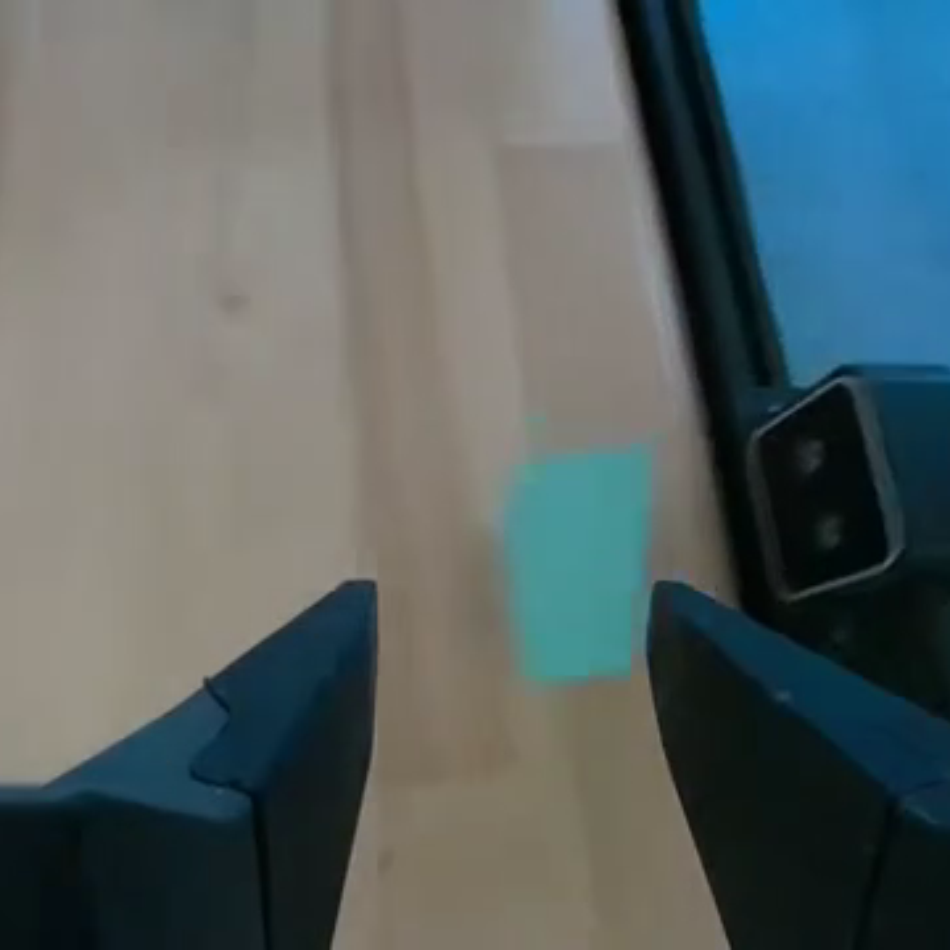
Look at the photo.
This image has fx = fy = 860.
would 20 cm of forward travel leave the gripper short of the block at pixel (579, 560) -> No.
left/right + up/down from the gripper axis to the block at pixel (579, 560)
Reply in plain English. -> In the end effector's frame, pointing the fingers straight at the block at pixel (579, 560) calls for a shift of 33 mm right and 48 mm down.
